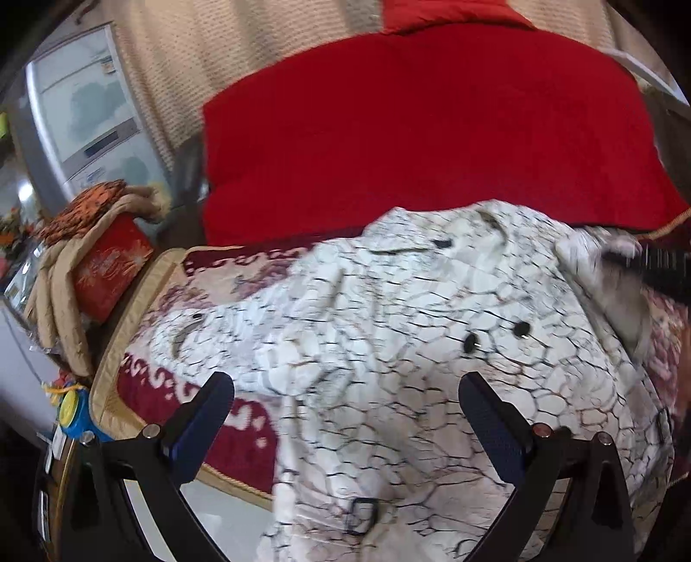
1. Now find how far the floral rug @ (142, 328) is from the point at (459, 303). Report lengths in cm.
68.5 cm
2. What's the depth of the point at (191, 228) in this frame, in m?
0.726 m
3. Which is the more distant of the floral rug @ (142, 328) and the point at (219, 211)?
The point at (219, 211)
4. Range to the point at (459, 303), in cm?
29.2 cm
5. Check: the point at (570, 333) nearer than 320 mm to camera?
Yes
